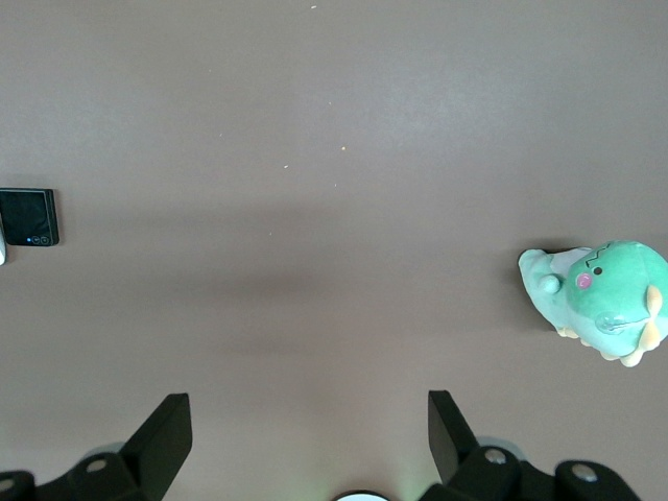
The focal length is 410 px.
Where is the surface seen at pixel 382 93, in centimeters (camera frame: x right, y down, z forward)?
(6.1, -20.9, 53.0)

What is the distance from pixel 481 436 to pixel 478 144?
1.488 feet

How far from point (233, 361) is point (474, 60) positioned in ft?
1.807

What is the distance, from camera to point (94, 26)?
0.526 meters

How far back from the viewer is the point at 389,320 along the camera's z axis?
60.4 cm

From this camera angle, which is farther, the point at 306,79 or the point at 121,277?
the point at 121,277

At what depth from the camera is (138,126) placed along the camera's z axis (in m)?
0.554

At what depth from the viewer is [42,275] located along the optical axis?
0.614 m

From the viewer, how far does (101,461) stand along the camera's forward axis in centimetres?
10.5

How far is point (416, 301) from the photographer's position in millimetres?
595

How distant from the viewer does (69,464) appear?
2.276 feet

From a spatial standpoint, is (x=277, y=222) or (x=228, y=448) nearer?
(x=277, y=222)

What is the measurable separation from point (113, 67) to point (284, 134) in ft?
0.806

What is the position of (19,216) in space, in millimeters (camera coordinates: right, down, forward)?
(-457, -51, 576)

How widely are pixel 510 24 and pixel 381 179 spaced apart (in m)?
0.249

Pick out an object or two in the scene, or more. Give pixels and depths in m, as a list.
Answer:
- phone (28, 217): 0.576 m

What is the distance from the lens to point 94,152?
56.6cm
